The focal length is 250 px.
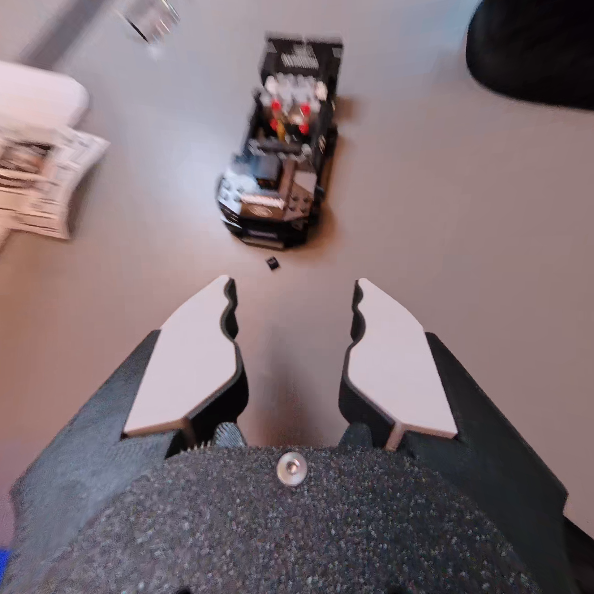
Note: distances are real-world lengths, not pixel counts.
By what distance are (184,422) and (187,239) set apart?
0.561ft

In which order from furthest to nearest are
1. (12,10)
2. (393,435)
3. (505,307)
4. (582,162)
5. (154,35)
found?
1. (12,10)
2. (154,35)
3. (582,162)
4. (505,307)
5. (393,435)

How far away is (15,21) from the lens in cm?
27.1

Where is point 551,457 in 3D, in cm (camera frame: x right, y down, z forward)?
(15.4, 9.8, 15.1)

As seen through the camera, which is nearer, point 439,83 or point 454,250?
point 454,250

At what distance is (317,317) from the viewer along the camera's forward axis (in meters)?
0.181

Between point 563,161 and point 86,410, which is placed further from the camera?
point 563,161

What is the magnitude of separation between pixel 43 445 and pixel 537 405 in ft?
1.075

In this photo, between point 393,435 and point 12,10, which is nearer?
point 393,435

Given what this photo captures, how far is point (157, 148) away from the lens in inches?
8.76

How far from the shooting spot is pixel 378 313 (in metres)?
0.098

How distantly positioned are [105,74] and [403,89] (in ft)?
0.941

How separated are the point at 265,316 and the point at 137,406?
0.121 meters

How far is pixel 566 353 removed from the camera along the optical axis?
0.165m

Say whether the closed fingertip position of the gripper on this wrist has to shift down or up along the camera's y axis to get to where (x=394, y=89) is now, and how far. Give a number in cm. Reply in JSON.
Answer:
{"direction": "up", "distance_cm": 17.6}

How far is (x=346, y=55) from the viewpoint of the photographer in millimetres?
235

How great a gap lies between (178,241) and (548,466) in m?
0.290

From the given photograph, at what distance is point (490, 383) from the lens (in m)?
0.163

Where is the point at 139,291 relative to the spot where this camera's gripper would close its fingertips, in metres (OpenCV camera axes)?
(-0.120, 0.005, 0.049)

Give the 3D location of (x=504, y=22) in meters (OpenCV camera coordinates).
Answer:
(0.173, -0.228, 0.207)

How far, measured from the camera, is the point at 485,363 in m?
0.166

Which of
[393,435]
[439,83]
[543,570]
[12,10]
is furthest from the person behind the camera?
[12,10]

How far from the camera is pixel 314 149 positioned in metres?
0.180

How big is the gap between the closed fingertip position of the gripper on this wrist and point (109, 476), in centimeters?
11.0

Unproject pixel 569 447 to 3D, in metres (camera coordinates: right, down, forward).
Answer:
(0.166, 0.092, 0.152)

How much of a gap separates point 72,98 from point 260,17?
0.659 feet

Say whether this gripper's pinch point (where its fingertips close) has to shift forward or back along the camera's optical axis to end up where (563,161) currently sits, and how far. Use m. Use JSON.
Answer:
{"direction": "forward", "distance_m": 0.053}
